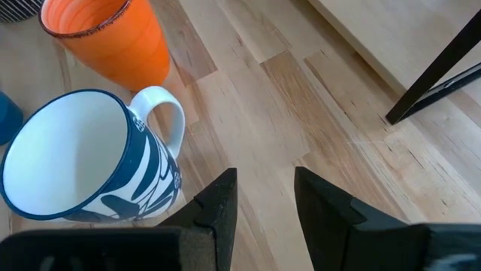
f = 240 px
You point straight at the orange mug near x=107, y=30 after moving 4.8 inches to the left and 2.6 inches up.
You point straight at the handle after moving 2.9 inches to the left and 0.9 inches up.
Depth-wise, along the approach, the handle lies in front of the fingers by 2.7 inches.
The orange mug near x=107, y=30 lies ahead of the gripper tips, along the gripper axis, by 4.5 inches.
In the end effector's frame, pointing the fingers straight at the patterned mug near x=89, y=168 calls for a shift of 4.9 inches to the left and 1.1 inches down.
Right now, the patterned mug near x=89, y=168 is 5.6 inches from the gripper tips.
